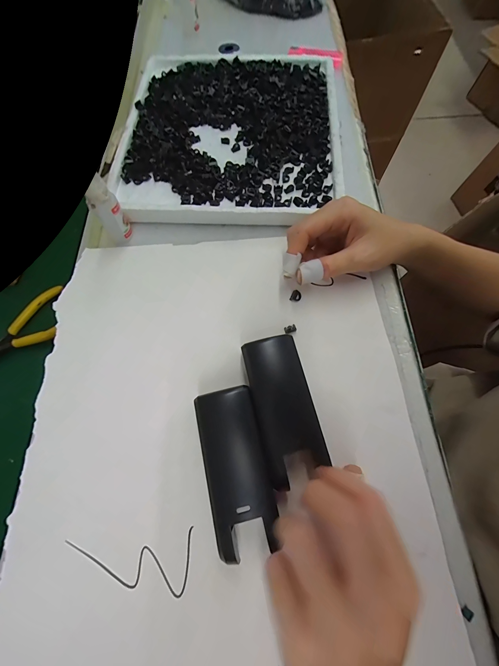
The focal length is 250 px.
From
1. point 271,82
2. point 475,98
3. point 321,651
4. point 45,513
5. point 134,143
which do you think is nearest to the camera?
point 321,651

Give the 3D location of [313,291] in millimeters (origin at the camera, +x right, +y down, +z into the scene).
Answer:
(62, -40, 240)

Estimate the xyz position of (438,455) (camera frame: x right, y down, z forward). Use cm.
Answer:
(14.9, 9.7, 19.6)

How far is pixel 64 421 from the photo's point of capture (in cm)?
20.1

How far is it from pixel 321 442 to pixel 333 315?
0.379ft

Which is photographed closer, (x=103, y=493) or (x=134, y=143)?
(x=103, y=493)

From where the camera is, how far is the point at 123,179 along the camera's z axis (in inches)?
10.81

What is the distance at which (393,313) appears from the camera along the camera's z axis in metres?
0.235

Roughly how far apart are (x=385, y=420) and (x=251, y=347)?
0.124 metres

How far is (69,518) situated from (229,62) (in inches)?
21.02

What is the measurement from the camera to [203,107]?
306mm

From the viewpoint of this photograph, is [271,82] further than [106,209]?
Yes

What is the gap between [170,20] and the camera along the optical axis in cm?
41.6

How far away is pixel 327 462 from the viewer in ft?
0.557

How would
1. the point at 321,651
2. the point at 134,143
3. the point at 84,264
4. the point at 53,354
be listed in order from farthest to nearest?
1. the point at 134,143
2. the point at 84,264
3. the point at 53,354
4. the point at 321,651

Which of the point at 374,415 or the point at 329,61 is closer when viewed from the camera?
the point at 374,415

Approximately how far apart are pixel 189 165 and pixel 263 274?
0.492 ft

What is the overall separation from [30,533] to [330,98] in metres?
0.517

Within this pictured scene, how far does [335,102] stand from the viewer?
30.5cm

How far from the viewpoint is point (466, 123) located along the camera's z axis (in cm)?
129.1

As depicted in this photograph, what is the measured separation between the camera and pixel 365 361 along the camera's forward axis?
0.219 m

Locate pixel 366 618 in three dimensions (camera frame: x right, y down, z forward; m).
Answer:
(0.049, 0.118, 0.103)

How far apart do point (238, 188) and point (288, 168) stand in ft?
0.205
